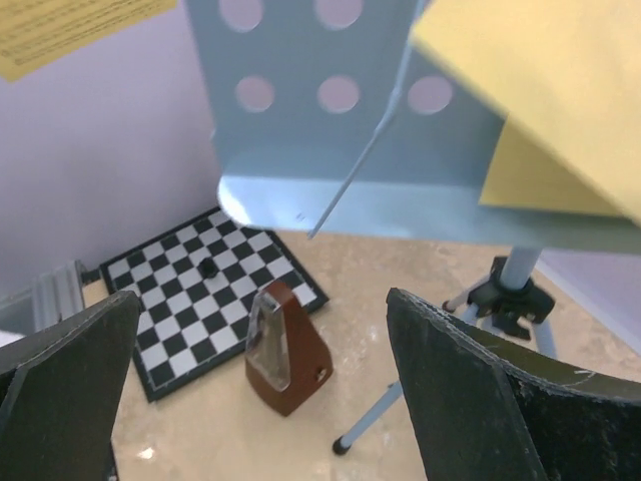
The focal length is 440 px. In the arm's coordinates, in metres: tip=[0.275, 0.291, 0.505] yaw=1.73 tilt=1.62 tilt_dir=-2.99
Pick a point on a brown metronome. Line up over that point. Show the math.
Brown metronome: at (288, 358)
Where the gripper would land: below the image
Error right in the image: about -0.020 m
Error up in the image: about 0.204 m
Image right, in the arm's axes = (cos(yaw), sin(yaw)) = (cos(1.73), sin(1.73)) = (-0.159, 0.987)
Image up, in the arm's axes = (-sin(yaw), cos(yaw)) = (-0.987, -0.159)
Move = error right * image right + error up * image up = -0.020 * (-0.159, 0.987) + 0.204 * (-0.987, -0.159) = (-0.198, -0.052) m
Goal = tip + move = (0.275, 0.291) + (-0.198, -0.052) = (0.077, 0.239) m
Distance to move = sqrt((-0.198)^2 + (-0.052)^2) = 0.205 m
Lined up to begin with (within 0.02 m)? 0.205 >= 0.02, so no
